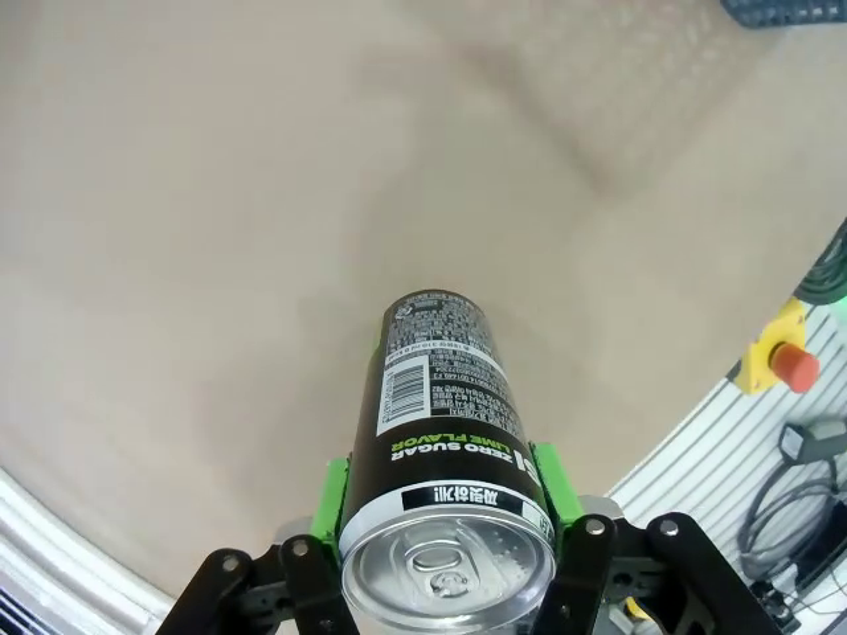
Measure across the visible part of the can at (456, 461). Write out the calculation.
Real span ~ 4.9 cm
Opposite edges: (351, 461), (532, 461)
Span in the image = 532 - 351 = 181 px
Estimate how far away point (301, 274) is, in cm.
24.0
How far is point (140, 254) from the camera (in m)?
0.229
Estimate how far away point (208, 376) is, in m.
0.258
